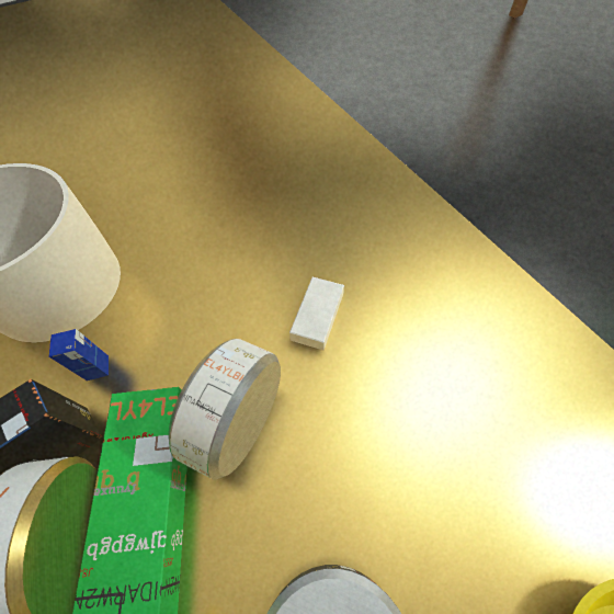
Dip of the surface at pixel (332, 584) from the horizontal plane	1 deg
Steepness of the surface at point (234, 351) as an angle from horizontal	36 deg
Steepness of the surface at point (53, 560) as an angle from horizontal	90 deg
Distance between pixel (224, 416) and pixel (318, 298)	14.4 cm
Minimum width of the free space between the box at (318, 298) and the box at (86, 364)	15.2 cm
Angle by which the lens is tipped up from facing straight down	31 deg
